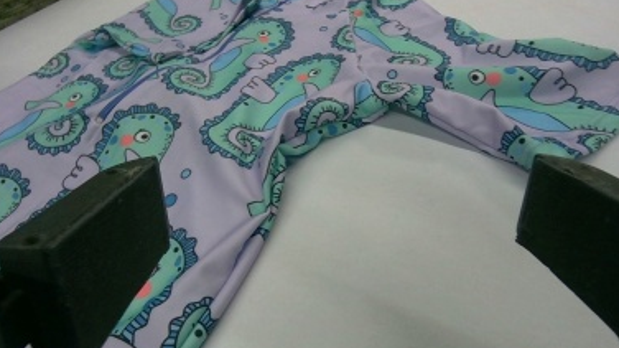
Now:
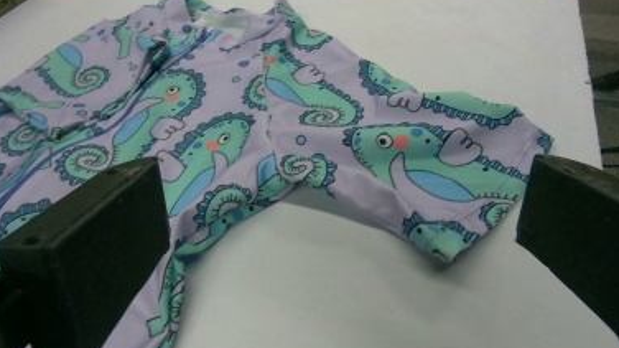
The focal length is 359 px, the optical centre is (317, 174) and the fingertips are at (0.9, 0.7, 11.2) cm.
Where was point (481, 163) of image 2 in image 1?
[575, 102]
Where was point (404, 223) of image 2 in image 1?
[503, 137]
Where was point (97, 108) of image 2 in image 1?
[193, 44]
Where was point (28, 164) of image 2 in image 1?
[136, 76]
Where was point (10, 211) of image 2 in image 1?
[122, 110]
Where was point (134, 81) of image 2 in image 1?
[227, 25]
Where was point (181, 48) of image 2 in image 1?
[270, 3]
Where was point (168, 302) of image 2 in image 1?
[271, 188]
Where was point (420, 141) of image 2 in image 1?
[513, 78]
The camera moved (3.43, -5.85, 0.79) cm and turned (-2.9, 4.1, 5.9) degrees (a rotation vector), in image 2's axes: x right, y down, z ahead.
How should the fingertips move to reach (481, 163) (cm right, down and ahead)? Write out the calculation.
Match in image 1: (575, 102)
Lens distortion: small
Corrected for the turn = (575, 102) rotated by (2.9, -4.1, -5.9) degrees = (532, 63)
Parallax in y = 63 - 163 = -100 px
Pixels from centre = 63 - 174 = -111 px
Depth = (focal length * move down - pixels from centre * move ahead) / parallax = (359 * (-5.85) - (-111) * 0.79) / (-100) = (-2100.15 - (-87.69)) / (-100) = -2012.46 / (-100) = 20.1 cm
Right of the camera = (x - centre x) * depth / focal length = (481 - 317) * 20.1 / 359 = 9.2 cm
Down from the camera = (y - centre y) * depth / focal length = (163 - 174) * 20.1 / 359 = -0.6 cm
Offset = (right, down, depth) - fingertips = (9.2, -0.6, 20.1) - (0.9, 0.7, 11.2) = (8.3, -1.3, 8.9) cm
Between the fingers? no
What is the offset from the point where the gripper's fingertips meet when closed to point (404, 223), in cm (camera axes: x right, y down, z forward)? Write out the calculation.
Match in image 1: (503, 137)
Lens distortion: small
Corrected for the turn = (503, 137) rotated by (2.9, -4.1, -5.9) degrees = (467, 103)
Parallax in y = 103 - 223 = -120 px
Pixels from centre = 103 - 174 = -71 px
Depth = (focal length * move down - pixels from centre * move ahead) / parallax = (359 * (-5.85) - (-71) * 0.79) / (-120) = (-2100.15 - (-56.09)) / (-120) = -2044.06 / (-120) = 17.0 cm
Right of the camera = (x - centre x) * depth / focal length = (404 - 317) * 17.0 / 359 = 4.1 cm
Down from the camera = (y - centre y) * depth / focal length = (223 - 174) * 17.0 / 359 = 2.3 cm
Offset = (right, down, depth) - fingertips = (4.1, 2.3, 17.0) - (0.9, 0.7, 11.2) = (3.2, 1.6, 5.8) cm
Between the fingers? no
